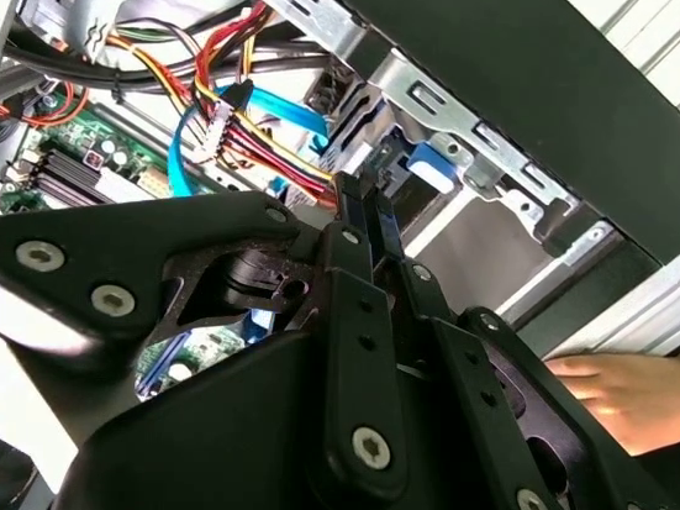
- Depth of the point at (426, 168) from the viewer? Reply in plain English.
- The picture puts the point at (426, 168) at a depth of 167 millimetres.
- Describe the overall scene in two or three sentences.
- A black robotic gripper reaches into an open computer case, where bundled wires and a green circuit board can be seen. The case has a silver metal frame and a black outer panel. A person's hand is visible at the right side.
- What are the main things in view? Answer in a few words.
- Gripper, computer case, cables, circuit board, hand
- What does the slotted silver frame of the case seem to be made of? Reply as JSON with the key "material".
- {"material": "metal"}
